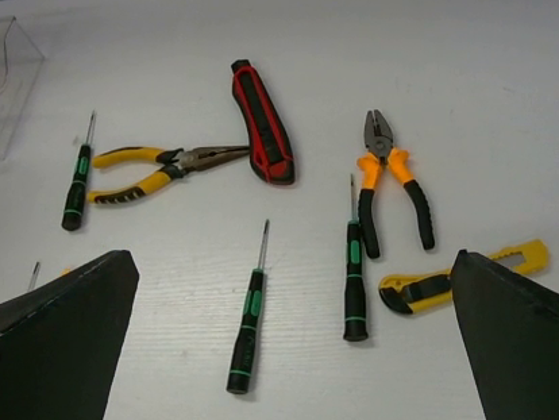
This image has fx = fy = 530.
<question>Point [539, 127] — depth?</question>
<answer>About 0.443 metres from the camera.</answer>
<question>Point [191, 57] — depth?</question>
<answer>About 0.586 metres from the camera.</answer>
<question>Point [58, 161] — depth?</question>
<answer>About 0.560 metres from the camera.</answer>
